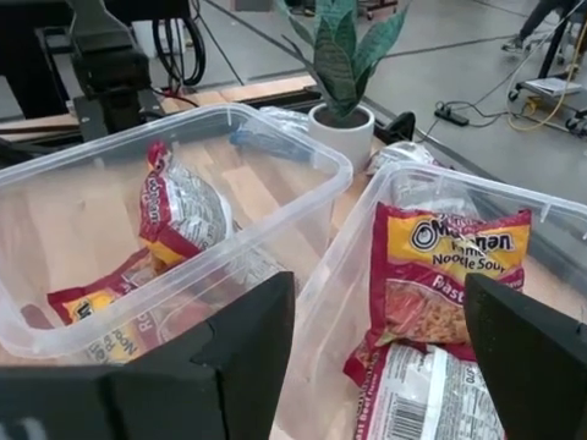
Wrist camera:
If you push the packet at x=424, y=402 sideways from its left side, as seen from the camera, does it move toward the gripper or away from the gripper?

Away from the gripper

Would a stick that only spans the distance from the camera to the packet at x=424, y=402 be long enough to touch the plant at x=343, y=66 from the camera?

No

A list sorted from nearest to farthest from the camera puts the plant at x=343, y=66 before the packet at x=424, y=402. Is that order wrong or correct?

Wrong

